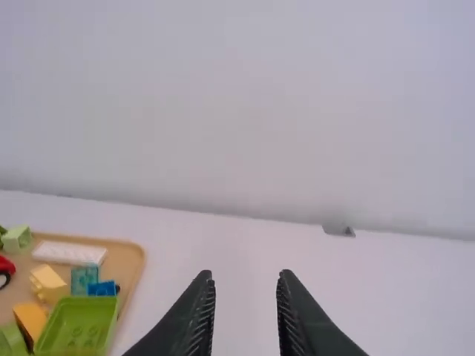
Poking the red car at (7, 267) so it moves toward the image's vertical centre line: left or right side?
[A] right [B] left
B

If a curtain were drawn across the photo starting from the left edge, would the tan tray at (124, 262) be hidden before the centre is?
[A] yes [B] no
A

